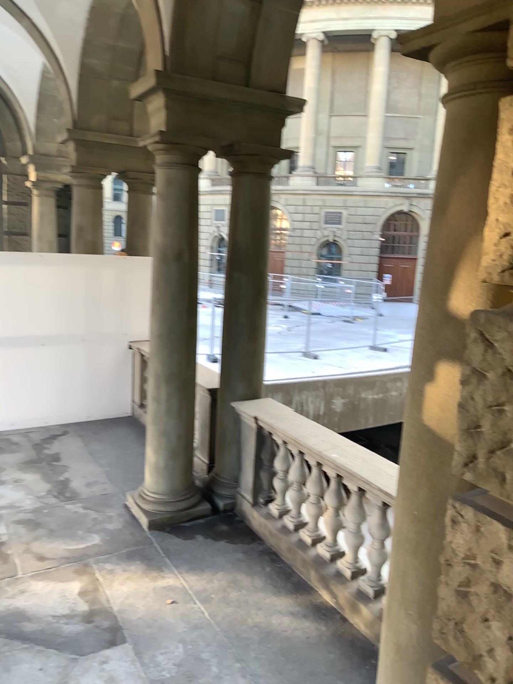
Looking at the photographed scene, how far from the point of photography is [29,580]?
3.87 metres

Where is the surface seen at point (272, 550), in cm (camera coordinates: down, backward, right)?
(165, -435, 13)

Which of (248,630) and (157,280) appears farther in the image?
(157,280)

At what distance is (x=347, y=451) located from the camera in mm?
3818

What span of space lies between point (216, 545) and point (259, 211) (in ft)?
8.92

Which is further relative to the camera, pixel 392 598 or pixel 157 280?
pixel 157 280

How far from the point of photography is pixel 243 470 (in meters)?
4.89

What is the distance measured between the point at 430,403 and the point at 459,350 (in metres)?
0.26

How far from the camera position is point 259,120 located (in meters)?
4.57

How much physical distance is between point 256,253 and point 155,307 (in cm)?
98

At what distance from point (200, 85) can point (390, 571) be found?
3543mm

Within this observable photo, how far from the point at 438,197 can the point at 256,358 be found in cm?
310

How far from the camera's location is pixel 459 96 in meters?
1.92

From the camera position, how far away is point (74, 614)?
140 inches

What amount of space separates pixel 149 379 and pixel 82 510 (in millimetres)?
1270

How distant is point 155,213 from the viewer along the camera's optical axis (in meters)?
4.46

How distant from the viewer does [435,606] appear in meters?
1.70

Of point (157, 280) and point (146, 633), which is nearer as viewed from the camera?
point (146, 633)

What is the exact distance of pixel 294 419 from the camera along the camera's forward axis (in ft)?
14.5

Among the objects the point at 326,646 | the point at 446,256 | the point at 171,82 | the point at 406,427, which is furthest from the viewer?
the point at 171,82

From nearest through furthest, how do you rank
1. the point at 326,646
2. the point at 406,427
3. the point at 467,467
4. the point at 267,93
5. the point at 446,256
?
the point at 467,467
the point at 446,256
the point at 406,427
the point at 326,646
the point at 267,93

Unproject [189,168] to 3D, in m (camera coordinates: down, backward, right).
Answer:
(-1.29, -4.42, -0.51)

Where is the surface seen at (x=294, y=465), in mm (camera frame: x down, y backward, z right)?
(990, -4316, 292)
